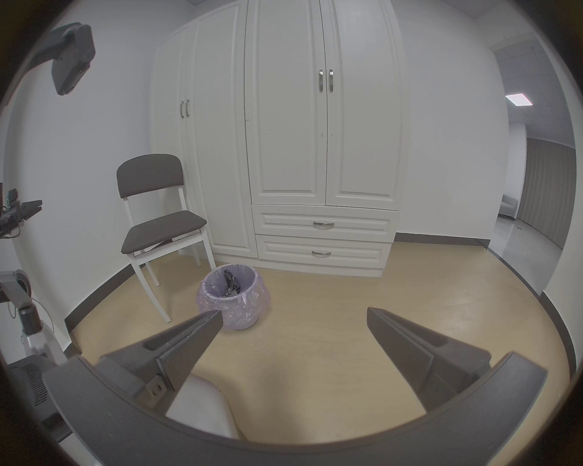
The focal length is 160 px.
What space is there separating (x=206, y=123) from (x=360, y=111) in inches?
31.29

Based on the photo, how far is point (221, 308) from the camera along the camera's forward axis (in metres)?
0.49

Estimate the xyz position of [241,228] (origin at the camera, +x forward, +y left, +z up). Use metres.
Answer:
(0.939, 0.306, 0.029)

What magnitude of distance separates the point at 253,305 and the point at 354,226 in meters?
0.61

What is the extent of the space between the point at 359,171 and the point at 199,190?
914mm

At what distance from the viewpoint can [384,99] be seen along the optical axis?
50.7 centimetres

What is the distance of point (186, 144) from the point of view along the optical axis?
30.02 inches

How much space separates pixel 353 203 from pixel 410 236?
100.0cm

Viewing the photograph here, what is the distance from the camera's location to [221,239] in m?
1.01

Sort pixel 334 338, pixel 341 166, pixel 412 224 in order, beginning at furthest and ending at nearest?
pixel 412 224 → pixel 341 166 → pixel 334 338

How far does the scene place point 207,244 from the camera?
0.71 m

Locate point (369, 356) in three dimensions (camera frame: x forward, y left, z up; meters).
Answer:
(0.490, -0.309, -0.489)

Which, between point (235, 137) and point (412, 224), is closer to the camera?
point (235, 137)

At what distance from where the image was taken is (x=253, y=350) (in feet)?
1.77

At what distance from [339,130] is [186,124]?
2.821ft

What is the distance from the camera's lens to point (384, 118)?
0.55 metres

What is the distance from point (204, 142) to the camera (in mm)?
744

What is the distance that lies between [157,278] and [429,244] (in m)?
2.37

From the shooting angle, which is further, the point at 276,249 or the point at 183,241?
the point at 276,249

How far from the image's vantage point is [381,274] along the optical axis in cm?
89.5

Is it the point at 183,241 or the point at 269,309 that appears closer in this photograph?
the point at 183,241

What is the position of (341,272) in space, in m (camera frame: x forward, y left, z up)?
(0.942, -0.309, -0.242)

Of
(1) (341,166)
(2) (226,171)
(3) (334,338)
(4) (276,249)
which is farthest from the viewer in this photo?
(4) (276,249)
